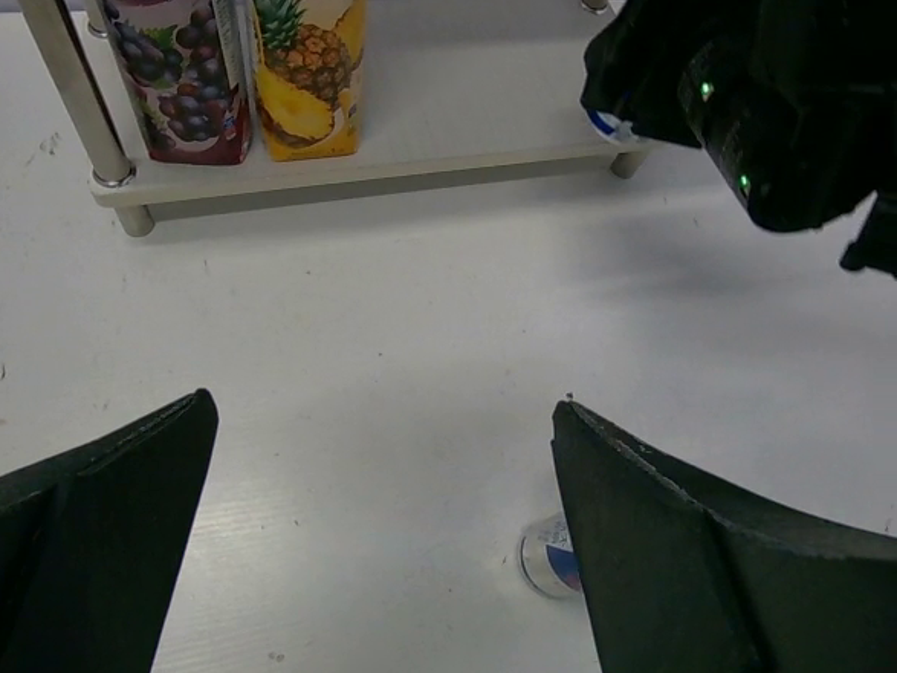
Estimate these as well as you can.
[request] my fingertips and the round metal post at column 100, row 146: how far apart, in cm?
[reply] 35.7 cm
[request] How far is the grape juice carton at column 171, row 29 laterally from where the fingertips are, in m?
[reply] Left by 0.131 m
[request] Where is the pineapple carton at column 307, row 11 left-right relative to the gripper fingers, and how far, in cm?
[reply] Left by 5.5 cm
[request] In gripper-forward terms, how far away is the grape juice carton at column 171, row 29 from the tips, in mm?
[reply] 267 mm
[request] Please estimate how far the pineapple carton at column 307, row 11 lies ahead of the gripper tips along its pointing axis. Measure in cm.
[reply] 28.6 cm
